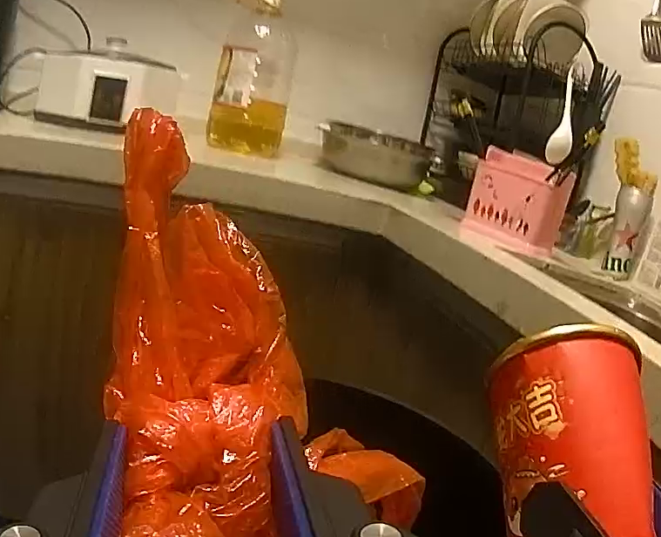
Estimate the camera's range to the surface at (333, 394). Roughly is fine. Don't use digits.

Thirty-six centimetres

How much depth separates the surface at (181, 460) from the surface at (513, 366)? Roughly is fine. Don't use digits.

Four centimetres

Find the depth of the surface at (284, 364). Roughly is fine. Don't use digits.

Fifteen centimetres

